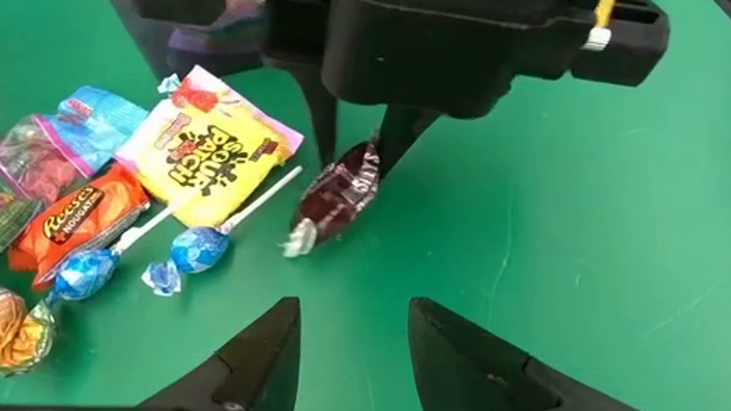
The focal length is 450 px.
- Along its longest axis, how long is the dark brown candy at pixel (341, 193) (cm)? No need to be exact. Don't use digits.
- Six centimetres
- The yellow pack — how wide is it in reality (cm)? No need to be exact. Don't use digits.
- Seven centimetres
- For a 6 centimetres opening, is the dark brown candy at pixel (341, 193) narrow enough?
- Yes
- Estimate the camera's range to the dark brown candy at pixel (341, 193). Use cm. No need to be exact. Don't use digits.
- Twenty centimetres
